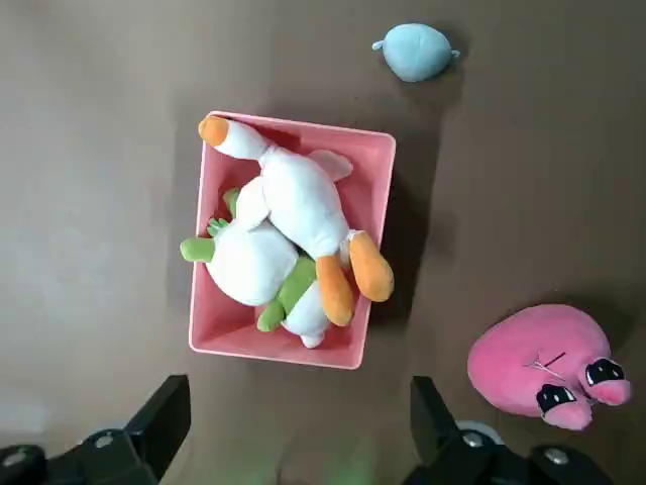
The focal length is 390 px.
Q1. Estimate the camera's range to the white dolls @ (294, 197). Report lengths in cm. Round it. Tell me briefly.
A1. The estimated depth of the white dolls @ (294, 197) from the camera is 49 centimetres.

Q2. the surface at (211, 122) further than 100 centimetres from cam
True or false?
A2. false

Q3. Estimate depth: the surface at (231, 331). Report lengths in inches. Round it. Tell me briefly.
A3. The estimated depth of the surface at (231, 331) from the camera is 23 inches.

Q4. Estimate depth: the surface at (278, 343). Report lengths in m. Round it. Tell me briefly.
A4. The surface at (278, 343) appears at a camera distance of 0.58 metres.

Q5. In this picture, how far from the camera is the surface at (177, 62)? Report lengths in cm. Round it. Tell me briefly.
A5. The z-distance from the camera to the surface at (177, 62) is 57 centimetres.

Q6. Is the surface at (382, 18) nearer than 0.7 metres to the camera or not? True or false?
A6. true

